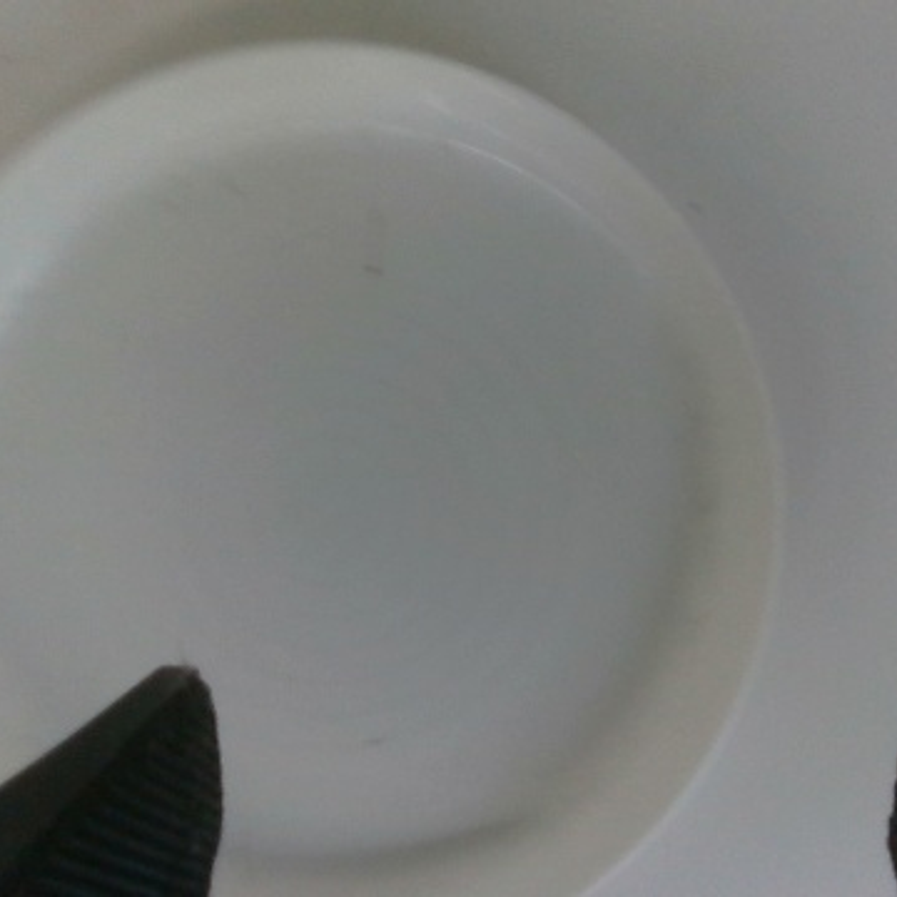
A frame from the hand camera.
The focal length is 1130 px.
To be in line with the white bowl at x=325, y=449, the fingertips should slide 45 mm to the left.
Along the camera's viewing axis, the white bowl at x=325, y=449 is 247 mm out.
